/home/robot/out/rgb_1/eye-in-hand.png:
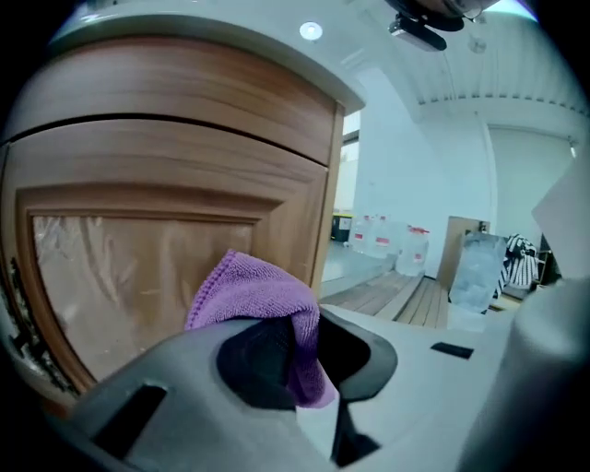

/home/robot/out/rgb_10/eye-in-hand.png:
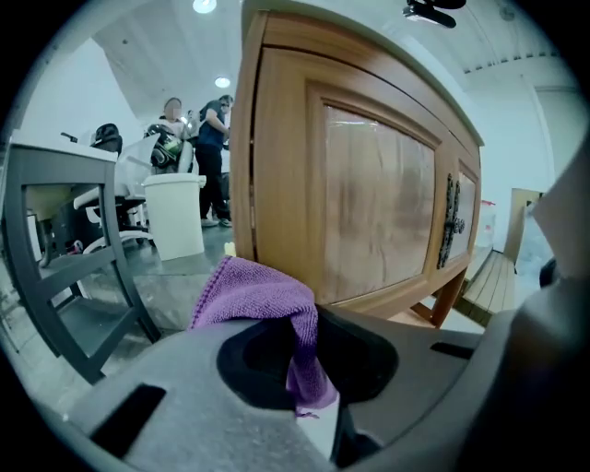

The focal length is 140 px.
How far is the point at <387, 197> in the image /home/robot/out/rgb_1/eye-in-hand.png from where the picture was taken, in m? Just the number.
2.16

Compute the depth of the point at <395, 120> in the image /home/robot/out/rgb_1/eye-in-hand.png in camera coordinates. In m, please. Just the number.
1.88

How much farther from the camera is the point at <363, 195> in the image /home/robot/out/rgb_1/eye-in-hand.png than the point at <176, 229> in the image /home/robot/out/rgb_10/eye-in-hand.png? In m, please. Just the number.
2.02

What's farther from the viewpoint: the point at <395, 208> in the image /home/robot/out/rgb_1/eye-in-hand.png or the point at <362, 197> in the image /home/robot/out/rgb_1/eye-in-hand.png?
point at <362, 197> in the image /home/robot/out/rgb_1/eye-in-hand.png

